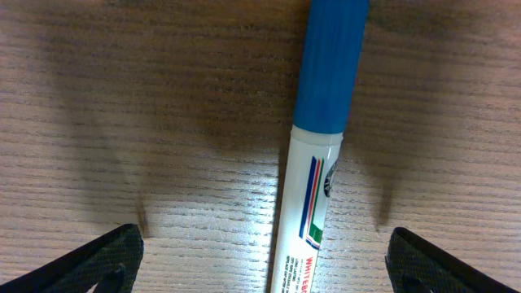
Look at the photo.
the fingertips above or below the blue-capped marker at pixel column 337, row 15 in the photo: below
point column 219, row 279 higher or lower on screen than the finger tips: lower
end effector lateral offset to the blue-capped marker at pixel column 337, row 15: right 1.9 cm
